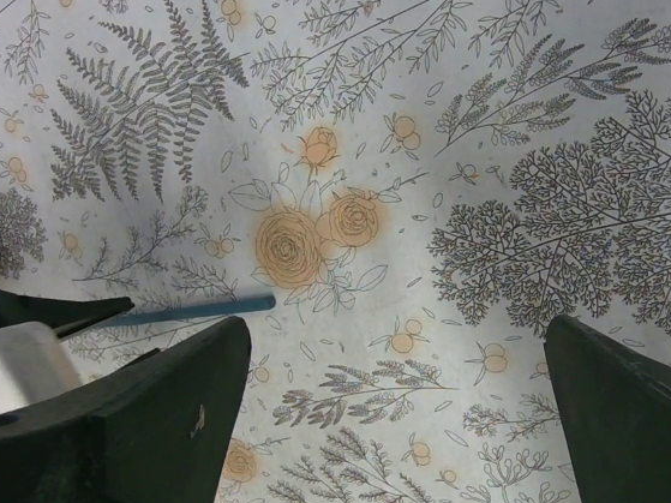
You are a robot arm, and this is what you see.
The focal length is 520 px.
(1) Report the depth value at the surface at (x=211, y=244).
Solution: 30.0 cm.
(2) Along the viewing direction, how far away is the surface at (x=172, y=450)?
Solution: That's 10.4 cm.
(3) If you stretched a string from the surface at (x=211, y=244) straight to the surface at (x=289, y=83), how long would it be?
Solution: approx 9.9 cm
